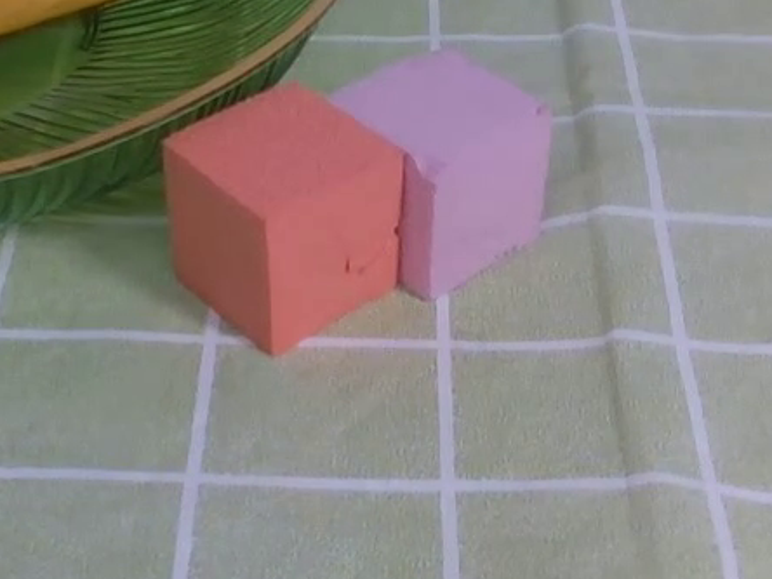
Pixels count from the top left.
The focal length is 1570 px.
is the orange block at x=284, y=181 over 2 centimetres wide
Yes
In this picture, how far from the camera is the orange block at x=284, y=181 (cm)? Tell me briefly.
The depth of the orange block at x=284, y=181 is 30.5 centimetres.
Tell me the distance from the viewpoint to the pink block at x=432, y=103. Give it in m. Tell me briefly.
In this image, the depth of the pink block at x=432, y=103 is roughly 0.326 metres.
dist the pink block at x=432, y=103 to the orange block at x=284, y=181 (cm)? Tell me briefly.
The distance from the pink block at x=432, y=103 to the orange block at x=284, y=181 is 4.2 centimetres.
